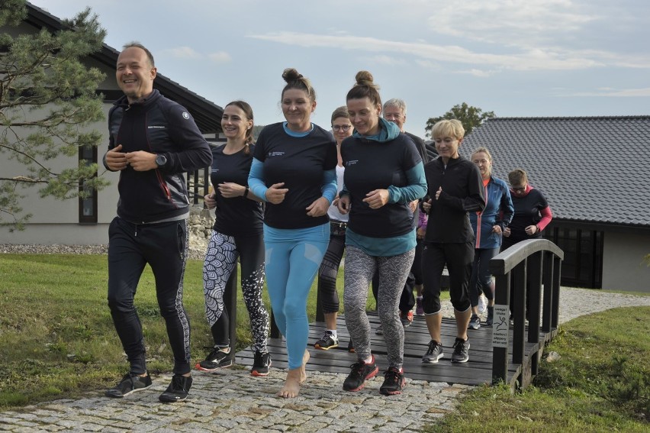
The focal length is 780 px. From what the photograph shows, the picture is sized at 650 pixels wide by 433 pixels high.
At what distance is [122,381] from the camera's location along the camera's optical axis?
5156mm

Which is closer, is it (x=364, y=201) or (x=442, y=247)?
(x=364, y=201)

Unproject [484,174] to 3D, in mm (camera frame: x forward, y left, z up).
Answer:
(8336, -1719, 451)

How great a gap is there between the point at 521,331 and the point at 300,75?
296cm

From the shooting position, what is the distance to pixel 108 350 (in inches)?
291

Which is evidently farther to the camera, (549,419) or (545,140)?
(545,140)

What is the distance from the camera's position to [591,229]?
28.8 meters

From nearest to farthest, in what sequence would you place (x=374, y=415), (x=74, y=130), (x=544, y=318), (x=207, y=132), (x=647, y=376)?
(x=374, y=415), (x=647, y=376), (x=544, y=318), (x=74, y=130), (x=207, y=132)

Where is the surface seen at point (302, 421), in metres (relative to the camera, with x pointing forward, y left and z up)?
(4.68, 0.14, -1.24)

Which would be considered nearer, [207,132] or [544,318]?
[544,318]

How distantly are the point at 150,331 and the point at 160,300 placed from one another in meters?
3.35

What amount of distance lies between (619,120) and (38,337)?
34965 mm

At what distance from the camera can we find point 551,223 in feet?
97.9

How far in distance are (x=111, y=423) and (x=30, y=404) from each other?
37.7 inches

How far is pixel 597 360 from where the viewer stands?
337 inches

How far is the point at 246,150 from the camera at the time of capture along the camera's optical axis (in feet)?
19.9

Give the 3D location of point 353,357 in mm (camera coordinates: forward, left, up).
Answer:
(6672, -246, -1208)

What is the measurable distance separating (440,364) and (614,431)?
5.41ft

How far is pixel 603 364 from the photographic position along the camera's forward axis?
841 cm

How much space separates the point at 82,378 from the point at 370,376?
215cm

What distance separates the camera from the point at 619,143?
116 ft

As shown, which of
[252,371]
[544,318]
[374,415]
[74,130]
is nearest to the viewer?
[374,415]

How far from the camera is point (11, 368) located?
666 centimetres
